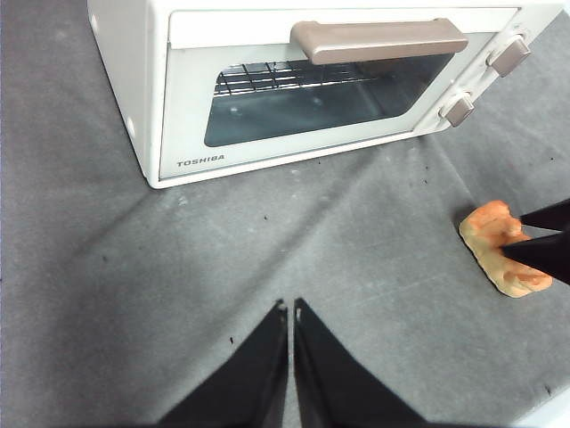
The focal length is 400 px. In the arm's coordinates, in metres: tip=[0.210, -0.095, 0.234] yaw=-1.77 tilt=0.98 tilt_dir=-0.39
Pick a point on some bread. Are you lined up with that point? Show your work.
Bread: pixel (490, 227)
Where the gripper would land if lowered straight down: (215, 407)
Gap right in the picture: about 0.271 m
Gap up in the picture: about 0.181 m
Picture right, in the arm's axes = (cos(yaw), sin(yaw)) = (cos(-1.77), sin(-1.77)) = (-0.198, -0.980)
Picture up, in the arm's axes = (-sin(yaw), cos(yaw)) = (0.980, -0.198)
Move = gap right * picture right + gap up * picture up = 0.271 * (-0.198, -0.980) + 0.181 * (0.980, -0.198) = (0.124, -0.301) m
New position = tip + move = (0.210, -0.095) + (0.124, -0.301) = (0.334, -0.396) m
Distance to move = sqrt(0.124^2 + (-0.301)^2) = 0.326 m
Lined up (within 0.02 m)? 0.326 >= 0.02, so no
